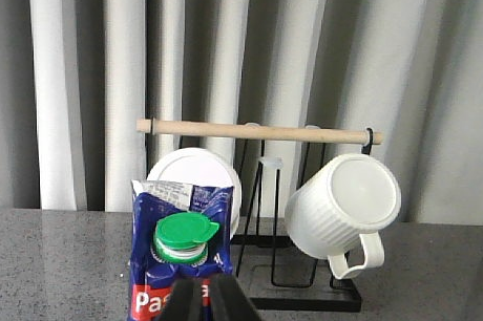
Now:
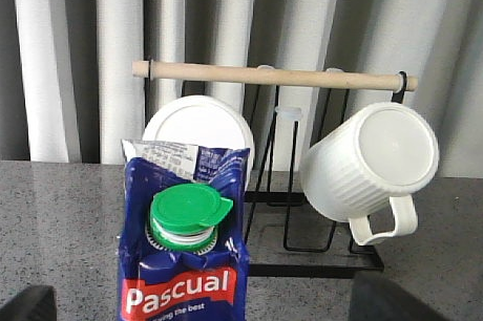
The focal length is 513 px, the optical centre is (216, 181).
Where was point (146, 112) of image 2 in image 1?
[147, 164]
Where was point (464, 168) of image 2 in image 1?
[437, 215]
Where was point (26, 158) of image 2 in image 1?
[37, 207]
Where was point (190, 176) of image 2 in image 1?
[186, 208]
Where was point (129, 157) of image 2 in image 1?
[138, 193]
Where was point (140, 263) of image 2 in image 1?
[146, 273]
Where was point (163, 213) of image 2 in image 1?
[164, 234]
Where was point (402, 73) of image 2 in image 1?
[369, 130]
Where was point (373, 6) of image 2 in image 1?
[347, 72]
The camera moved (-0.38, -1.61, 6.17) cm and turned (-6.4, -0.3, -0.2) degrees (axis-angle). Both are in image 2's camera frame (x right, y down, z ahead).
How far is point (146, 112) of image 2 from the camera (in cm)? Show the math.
Match in image 1: (147, 164)
Lens distortion: small
Corrected for the turn = (147, 164) rotated by (6.4, 0.3, 0.2) degrees = (149, 106)
Disparity in y = 106 - 112 = -6 px, too small to triangulate
Estimated depth ≈ 58.6 cm
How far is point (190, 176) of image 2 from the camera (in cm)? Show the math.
Match in image 1: (186, 208)
Lens distortion: small
Corrected for the turn = (186, 208) rotated by (6.4, 0.3, 0.2) degrees = (189, 151)
Disparity in y = 151 - 176 = -25 px
Pixels from centre = 151 - 181 = -30 px
Depth = (focal length × move down - pixels from centre × move ahead) / disparity = (513 × (-1.61) - (-30) × 6.17) / (-25) = (-825.93 - (-185.1)) / (-25) = -640.83 / (-25) = 25.6 cm
